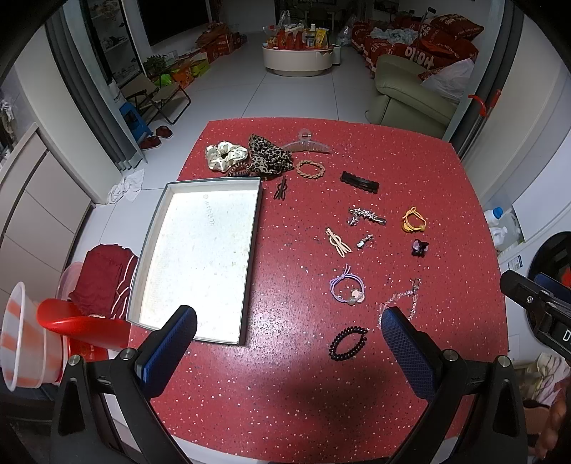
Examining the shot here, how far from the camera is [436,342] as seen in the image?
28.1 centimetres

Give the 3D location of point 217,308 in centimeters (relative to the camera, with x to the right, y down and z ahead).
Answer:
(-10.9, 10.1, 32.2)

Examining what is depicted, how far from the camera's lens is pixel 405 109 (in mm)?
910

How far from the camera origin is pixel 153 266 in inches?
14.10

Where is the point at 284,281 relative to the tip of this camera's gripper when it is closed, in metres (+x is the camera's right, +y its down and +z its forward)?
(-0.004, 0.024, 0.212)

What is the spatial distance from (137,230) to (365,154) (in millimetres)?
1232

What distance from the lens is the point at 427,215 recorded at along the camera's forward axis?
0.391 m

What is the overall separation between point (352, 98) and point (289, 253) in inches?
76.35

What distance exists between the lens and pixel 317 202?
408mm

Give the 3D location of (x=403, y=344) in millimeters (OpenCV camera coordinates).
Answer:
(53, 46, 83)

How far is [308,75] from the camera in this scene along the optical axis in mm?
1851

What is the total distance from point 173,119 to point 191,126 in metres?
0.324

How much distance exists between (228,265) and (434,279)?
0.366 m

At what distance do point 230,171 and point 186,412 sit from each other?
0.466 metres

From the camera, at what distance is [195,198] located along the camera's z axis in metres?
0.419

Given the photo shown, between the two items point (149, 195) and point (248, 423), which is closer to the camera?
point (248, 423)

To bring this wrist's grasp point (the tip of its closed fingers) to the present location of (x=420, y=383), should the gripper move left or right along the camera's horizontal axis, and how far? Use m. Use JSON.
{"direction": "right", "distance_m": 0.053}

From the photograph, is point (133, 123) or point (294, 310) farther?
point (133, 123)

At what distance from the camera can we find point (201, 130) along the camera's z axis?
146.1cm

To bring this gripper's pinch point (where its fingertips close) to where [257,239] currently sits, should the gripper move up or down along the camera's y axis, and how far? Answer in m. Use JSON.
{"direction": "up", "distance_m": 0.043}

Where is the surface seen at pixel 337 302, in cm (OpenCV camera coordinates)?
(7.7, 9.0, 32.5)

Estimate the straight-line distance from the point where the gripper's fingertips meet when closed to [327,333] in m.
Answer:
0.208

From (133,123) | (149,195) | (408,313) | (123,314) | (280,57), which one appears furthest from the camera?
(280,57)

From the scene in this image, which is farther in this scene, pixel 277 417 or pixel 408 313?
pixel 408 313

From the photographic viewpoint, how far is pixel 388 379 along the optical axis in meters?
0.265

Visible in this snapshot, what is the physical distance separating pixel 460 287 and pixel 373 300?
194 millimetres

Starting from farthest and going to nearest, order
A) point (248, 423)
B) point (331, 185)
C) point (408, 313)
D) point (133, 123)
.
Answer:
1. point (133, 123)
2. point (331, 185)
3. point (408, 313)
4. point (248, 423)
